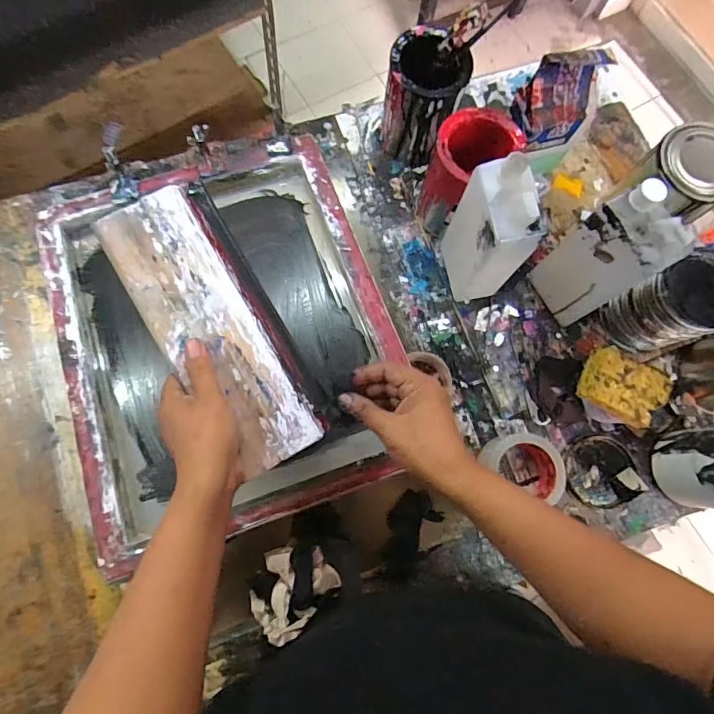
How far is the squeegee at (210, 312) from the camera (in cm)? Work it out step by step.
Edges: (130, 204), (283, 459)
Physical span ≈ 29.9 cm
Span in the image = √((283 − 130)² + (459 − 204)²) = 297 px
Focal length ≈ 450 px
Distance from the camera = focal length × physical span ÷ span in the image = 450 × 29.9 ÷ 297 = 45.3 cm
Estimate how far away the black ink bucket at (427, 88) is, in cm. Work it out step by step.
Edges: (447, 32), (384, 153)
Physical span ≈ 19.7 cm
Span in the image = √((447 − 384)² + (153 − 32)²) = 136 px
Distance from the camera = focal length × physical span ÷ span in the image = 450 × 19.7 ÷ 136 = 65.2 cm
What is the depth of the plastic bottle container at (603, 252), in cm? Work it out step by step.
Edges: (537, 293), (686, 202)
Physical span ≈ 21.3 cm
Span in the image = √((686 − 537)² + (293 − 202)²) = 175 px
Distance from the camera = focal length × physical span ÷ span in the image = 450 × 21.3 ÷ 175 = 54.8 cm
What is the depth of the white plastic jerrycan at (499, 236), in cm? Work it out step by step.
Edges: (491, 161), (490, 296)
Physical span ≈ 16.9 cm
Span in the image = √((491 − 490)² + (296 − 161)²) = 135 px
Distance from the camera = focal length × physical span ÷ span in the image = 450 × 16.9 ÷ 135 = 56.3 cm
